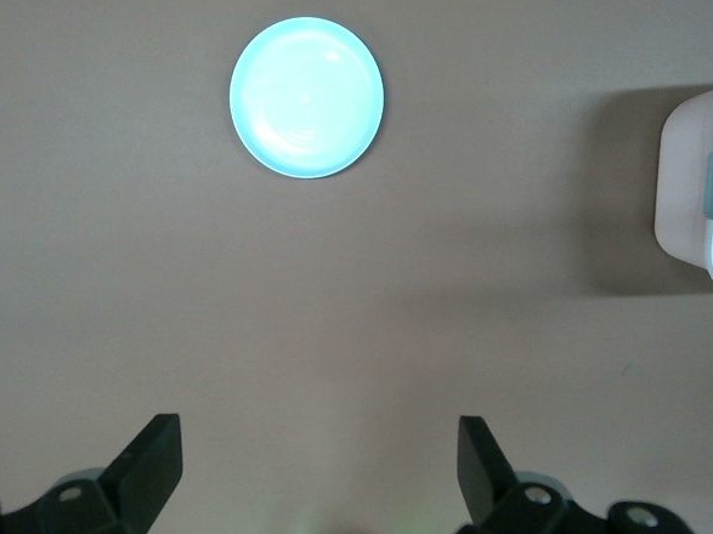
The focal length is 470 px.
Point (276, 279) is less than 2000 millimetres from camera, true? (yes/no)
Yes.
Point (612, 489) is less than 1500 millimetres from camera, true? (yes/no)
Yes.
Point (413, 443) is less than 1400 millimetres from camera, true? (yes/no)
Yes.
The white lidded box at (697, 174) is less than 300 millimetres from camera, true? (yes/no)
No.
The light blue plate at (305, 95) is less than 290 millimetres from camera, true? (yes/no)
No.
